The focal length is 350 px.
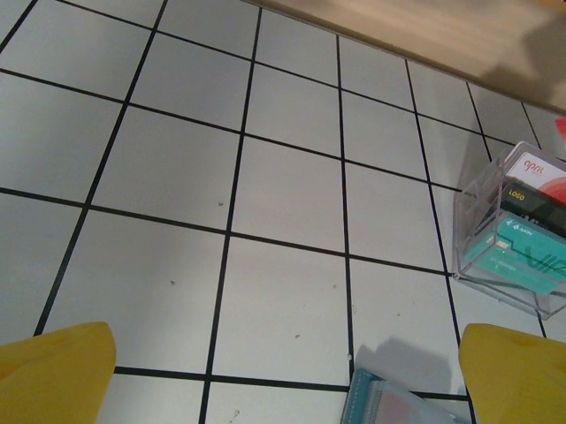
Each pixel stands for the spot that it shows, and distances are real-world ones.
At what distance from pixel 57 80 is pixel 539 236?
16.52 inches

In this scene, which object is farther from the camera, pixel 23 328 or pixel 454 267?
pixel 454 267

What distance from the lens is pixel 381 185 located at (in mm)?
339

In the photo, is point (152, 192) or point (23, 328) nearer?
point (23, 328)

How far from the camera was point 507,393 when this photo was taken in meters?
0.076

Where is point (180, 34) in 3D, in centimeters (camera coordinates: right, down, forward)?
(-10.1, -18.0, 34.8)

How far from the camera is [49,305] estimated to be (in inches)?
8.12

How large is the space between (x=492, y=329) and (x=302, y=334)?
17.6cm

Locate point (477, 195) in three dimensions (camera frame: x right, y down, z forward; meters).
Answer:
(0.199, -0.019, 0.353)

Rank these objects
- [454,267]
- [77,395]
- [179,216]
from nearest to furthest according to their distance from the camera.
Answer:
[77,395] → [179,216] → [454,267]

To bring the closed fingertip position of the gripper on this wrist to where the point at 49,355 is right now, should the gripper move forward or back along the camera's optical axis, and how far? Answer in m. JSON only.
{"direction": "back", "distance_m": 0.022}

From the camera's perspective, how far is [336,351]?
0.249 meters

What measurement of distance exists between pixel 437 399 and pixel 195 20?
1.353 ft

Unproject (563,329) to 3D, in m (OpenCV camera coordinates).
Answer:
(0.268, 0.109, 0.328)

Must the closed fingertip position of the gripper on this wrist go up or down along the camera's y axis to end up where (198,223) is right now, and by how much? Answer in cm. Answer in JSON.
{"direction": "up", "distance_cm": 2.7}

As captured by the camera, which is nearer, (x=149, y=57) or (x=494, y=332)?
(x=494, y=332)

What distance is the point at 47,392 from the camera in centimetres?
6.9

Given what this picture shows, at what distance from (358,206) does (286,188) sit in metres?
0.069

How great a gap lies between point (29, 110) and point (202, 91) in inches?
5.38

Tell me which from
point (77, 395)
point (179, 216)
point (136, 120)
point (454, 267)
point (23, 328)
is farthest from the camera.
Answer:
point (454, 267)

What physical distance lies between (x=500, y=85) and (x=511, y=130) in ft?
0.351

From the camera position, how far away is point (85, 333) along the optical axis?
8.2 centimetres

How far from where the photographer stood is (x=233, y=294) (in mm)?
245

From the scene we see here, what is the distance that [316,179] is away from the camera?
1.038 ft

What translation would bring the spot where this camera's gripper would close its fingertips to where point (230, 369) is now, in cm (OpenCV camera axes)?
(-3.4, 6.5, 12.8)

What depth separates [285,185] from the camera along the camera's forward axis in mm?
302

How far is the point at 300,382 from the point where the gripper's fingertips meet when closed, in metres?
0.159
